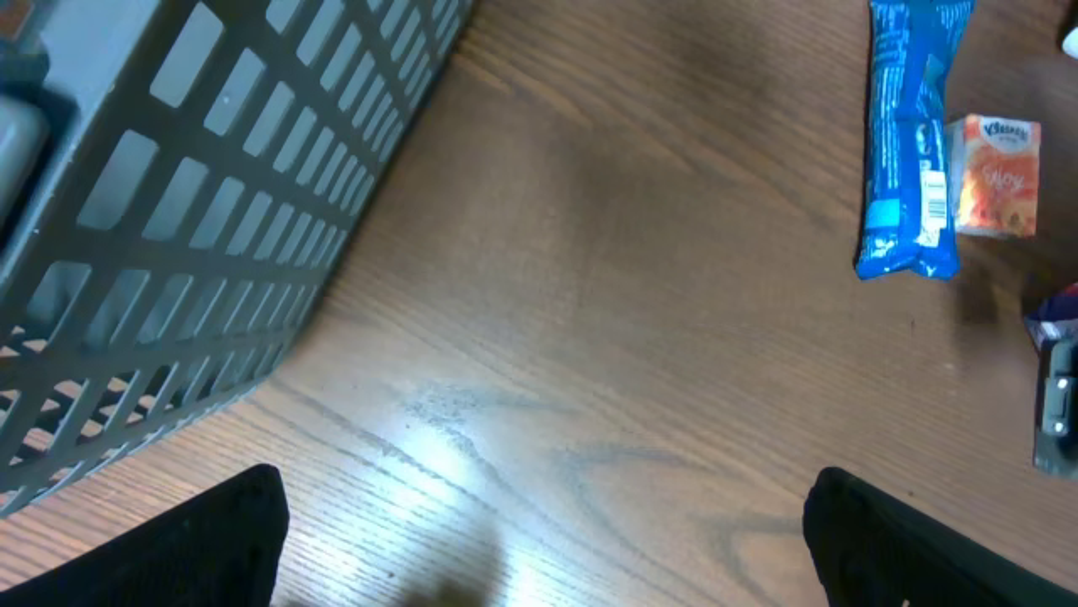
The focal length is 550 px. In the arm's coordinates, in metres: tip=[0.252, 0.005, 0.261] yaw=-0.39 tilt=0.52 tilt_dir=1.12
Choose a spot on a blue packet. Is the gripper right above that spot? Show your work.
Blue packet: pixel (910, 154)
Going straight down, the gripper lands at: (526, 381)
Gap right in the picture ≈ 0.245 m
Gap up in the picture ≈ 0.149 m
Picture right, in the arm's axes = (cos(yaw), sin(yaw)) = (cos(-0.39), sin(-0.39)) = (0.925, -0.380)
Picture up, in the arm's axes = (-sin(yaw), cos(yaw)) = (0.380, 0.925)
Move = gap right * picture right + gap up * picture up = 0.245 * (0.925, -0.380) + 0.149 * (0.380, 0.925) = (0.283, 0.045) m
Goal = tip + move = (0.252, 0.005) + (0.283, 0.045) = (0.535, 0.050) m
Distance to move = sqrt(0.283^2 + 0.045^2) = 0.287 m
Lined up (within 0.02 m)? 0.287 >= 0.02, so no
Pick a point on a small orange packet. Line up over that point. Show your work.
Small orange packet: pixel (994, 176)
Going straight down, the gripper lands at: (526, 381)
Gap right in the picture ≈ 0.302 m
Gap up in the picture ≈ 0.136 m
Picture right, in the arm's axes = (cos(yaw), sin(yaw)) = (cos(-0.39), sin(-0.39)) = (0.925, -0.380)
Picture up, in the arm's axes = (-sin(yaw), cos(yaw)) = (0.380, 0.925)
Move = gap right * picture right + gap up * picture up = 0.302 * (0.925, -0.380) + 0.136 * (0.380, 0.925) = (0.331, 0.011) m
Goal = tip + move = (0.252, 0.005) + (0.331, 0.011) = (0.583, 0.016) m
Distance to move = sqrt(0.331^2 + 0.011^2) = 0.331 m
Already lined up (within 0.02 m)? 0.331 >= 0.02, so no
